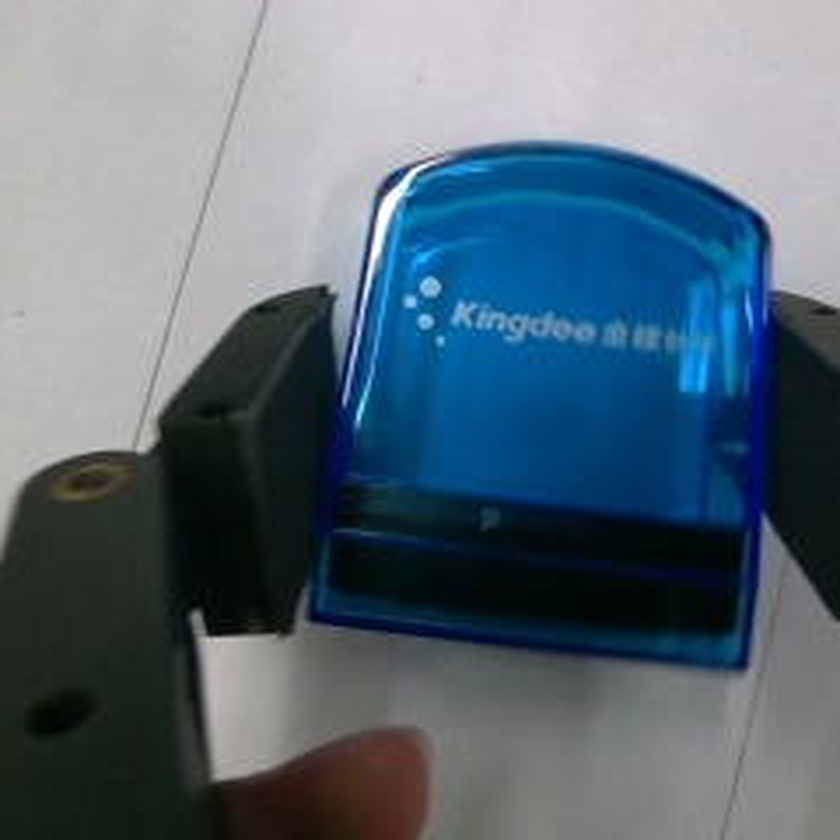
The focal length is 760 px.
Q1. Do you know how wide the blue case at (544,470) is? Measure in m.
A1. 0.049 m.

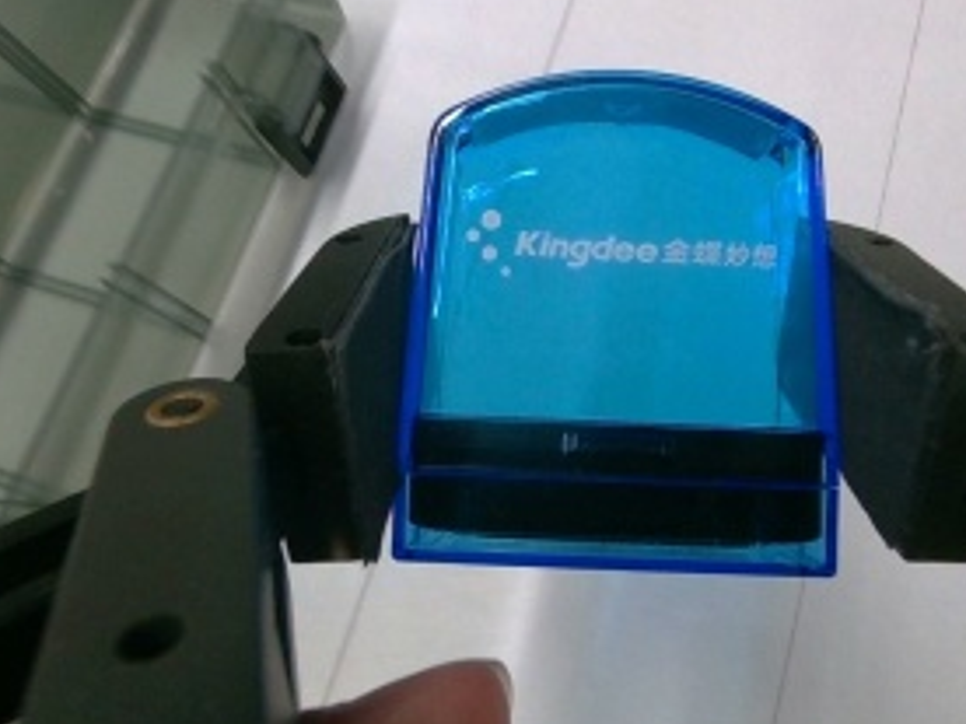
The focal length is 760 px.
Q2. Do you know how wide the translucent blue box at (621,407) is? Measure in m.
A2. 0.050 m.

